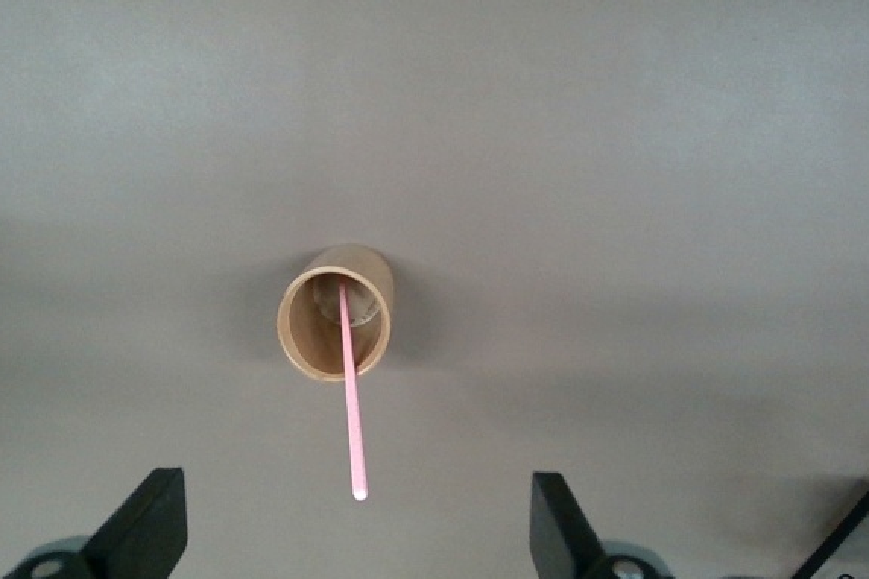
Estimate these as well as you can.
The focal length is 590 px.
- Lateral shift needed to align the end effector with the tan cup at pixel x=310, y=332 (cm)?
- Left by 5.9 cm
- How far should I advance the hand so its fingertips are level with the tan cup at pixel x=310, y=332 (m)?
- Approx. 0.299 m
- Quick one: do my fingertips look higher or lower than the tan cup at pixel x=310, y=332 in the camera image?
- Lower
